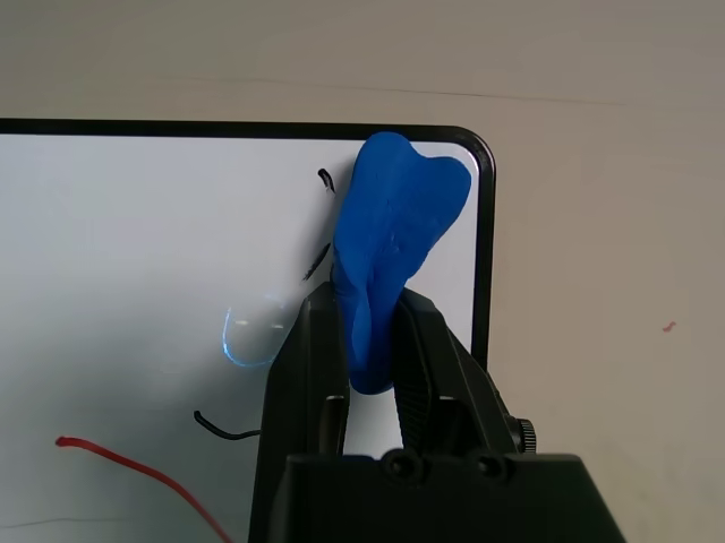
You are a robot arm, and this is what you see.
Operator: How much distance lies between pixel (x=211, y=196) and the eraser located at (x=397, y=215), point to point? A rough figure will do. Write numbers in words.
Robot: eight centimetres
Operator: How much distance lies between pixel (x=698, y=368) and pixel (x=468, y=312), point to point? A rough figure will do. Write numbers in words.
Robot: eleven centimetres
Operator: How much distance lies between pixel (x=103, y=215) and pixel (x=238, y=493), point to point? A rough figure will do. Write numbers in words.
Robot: twelve centimetres
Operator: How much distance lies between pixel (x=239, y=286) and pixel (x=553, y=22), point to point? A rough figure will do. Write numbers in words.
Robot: seventeen centimetres
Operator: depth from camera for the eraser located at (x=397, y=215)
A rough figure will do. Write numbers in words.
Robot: thirteen centimetres
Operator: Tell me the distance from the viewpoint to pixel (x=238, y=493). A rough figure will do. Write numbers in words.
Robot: eighteen centimetres
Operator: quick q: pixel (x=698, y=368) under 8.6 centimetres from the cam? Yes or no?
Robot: no
